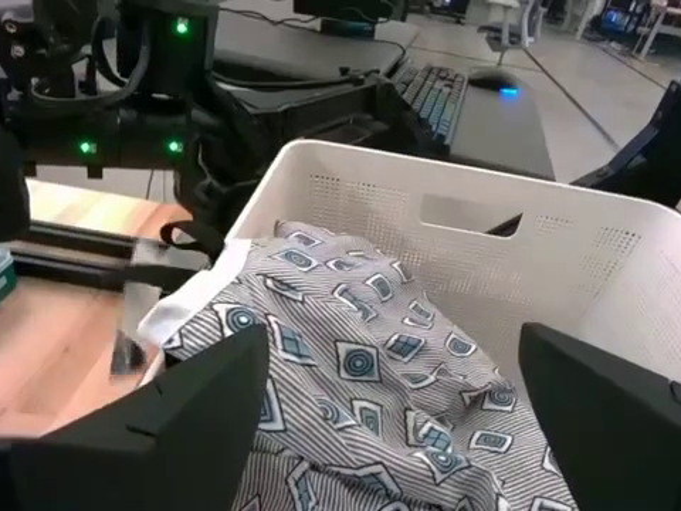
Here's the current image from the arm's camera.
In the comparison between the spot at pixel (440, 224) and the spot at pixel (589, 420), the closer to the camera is the spot at pixel (589, 420).
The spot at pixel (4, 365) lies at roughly 41 cm from the camera.
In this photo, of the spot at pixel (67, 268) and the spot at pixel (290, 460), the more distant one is the spot at pixel (67, 268).
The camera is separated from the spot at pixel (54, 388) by 39 cm.
